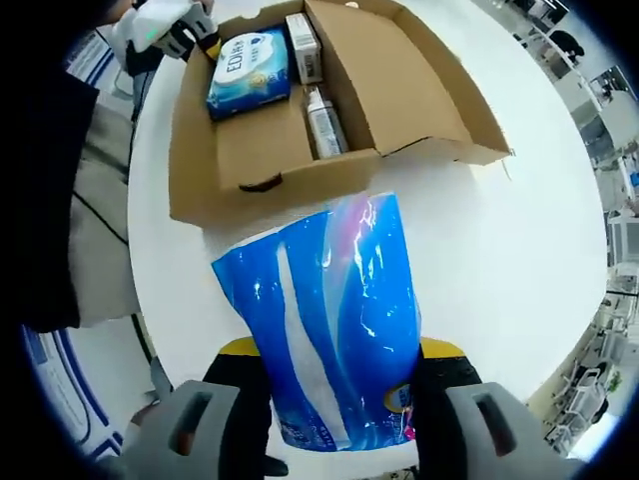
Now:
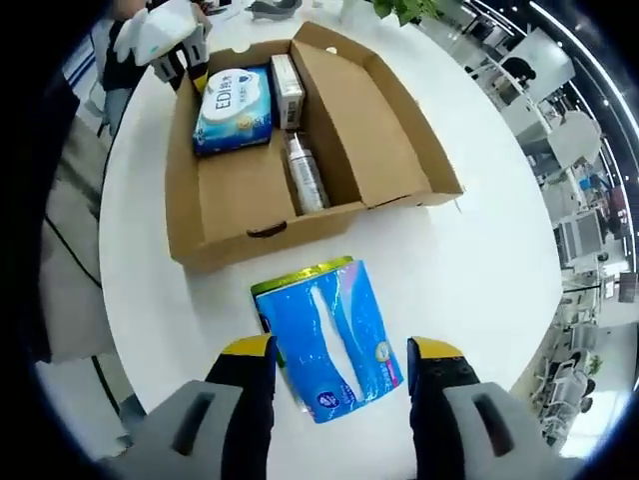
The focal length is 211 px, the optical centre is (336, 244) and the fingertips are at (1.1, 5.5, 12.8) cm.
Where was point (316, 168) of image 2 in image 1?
[336, 118]
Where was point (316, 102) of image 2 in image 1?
[330, 52]
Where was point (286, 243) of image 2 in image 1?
[294, 200]
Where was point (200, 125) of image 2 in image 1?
[213, 89]
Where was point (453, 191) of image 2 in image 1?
[499, 148]
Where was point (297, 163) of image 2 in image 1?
[314, 115]
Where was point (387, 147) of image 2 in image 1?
[418, 95]
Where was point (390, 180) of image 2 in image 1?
[413, 125]
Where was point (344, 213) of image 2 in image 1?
[352, 162]
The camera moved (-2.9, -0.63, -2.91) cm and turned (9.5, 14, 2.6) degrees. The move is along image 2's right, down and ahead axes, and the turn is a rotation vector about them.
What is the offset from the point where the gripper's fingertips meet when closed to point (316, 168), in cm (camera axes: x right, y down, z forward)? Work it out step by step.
Same point in image 1: (336, 118)
Lens distortion: large, but it has little effect on this depth
Without the rotation = (336, 118) rotated by (-9.5, -14, -2.6) degrees = (281, 160)
Parallax in x = 281 - 316 = -35 px
Pixels from centre = 281 - 336 = -55 px
Depth = (focal length · move right - pixels from centre · move ahead) / parallax = (211 · (-2.9) - (-55) · (-2.91)) / (-35) = (-611.9 - 160.05) / (-35) = -771.95 / (-35) = 22.1 cm
Right of the camera ≈ -2.2 cm
Down from the camera ≈ -8.4 cm
From the fingertips = (right, down, depth) - fingertips = (-2.2, -8.4, 22.1) - (1.1, 5.5, 12.8) = (-3.3, -13.9, 9.3) cm
Is that point where the fingertips would close? no
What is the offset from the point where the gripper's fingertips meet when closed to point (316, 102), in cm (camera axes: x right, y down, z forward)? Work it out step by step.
Same point in image 1: (330, 52)
Lens distortion: large, but it has little effect on this depth
Without the rotation = (330, 52) rotated by (-9.5, -14, -2.6) degrees = (274, 104)
Parallax in x = 274 - 316 = -42 px
Pixels from centre = 274 - 336 = -62 px
Depth = (focal length · move right - pixels from centre · move ahead) / parallax = (211 · (-2.9) - (-62) · (-2.91)) / (-42) = (-611.9 - 180.42) / (-42) = -792.32 / (-42) = 18.9 cm
Right of the camera ≈ -2.2 cm
Down from the camera ≈ -15.2 cm
From the fingertips = (right, down, depth) - fingertips = (-2.2, -15.2, 18.9) - (1.1, 5.5, 12.8) = (-3.3, -20.7, 6.1) cm
Is that point where the fingertips would close? no
